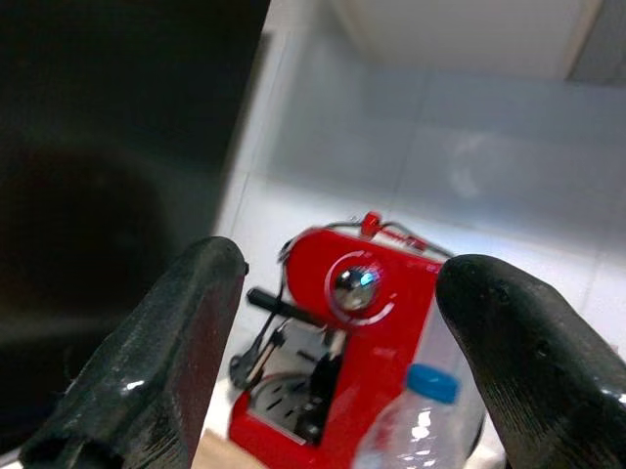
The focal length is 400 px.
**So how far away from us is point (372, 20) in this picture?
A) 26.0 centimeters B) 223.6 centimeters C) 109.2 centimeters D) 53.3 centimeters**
D

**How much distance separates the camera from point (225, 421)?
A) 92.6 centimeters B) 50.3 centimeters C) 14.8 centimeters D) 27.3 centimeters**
B

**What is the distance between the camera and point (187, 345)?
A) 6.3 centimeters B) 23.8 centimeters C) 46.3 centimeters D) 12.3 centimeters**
A

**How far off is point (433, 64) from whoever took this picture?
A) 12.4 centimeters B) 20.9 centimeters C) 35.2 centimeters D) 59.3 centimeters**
D

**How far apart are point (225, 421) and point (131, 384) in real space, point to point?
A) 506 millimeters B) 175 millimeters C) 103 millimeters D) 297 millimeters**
A

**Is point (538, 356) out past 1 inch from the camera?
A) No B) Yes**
B

